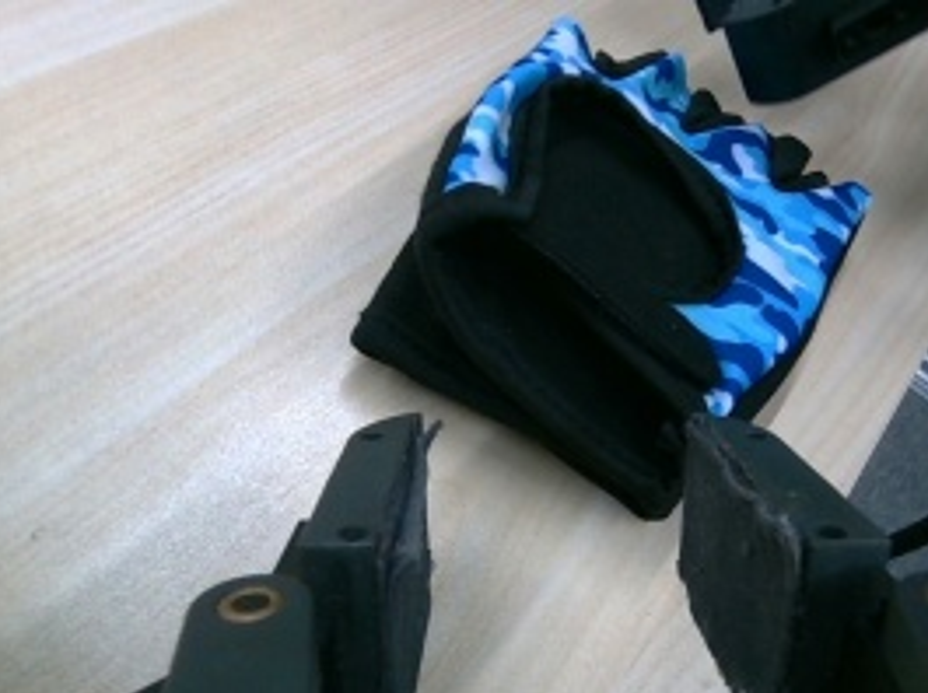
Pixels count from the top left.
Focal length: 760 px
For the glove at pixel (597,302), the width is 79 mm.
The photo places the glove at pixel (597,302) at a depth of 134 mm.
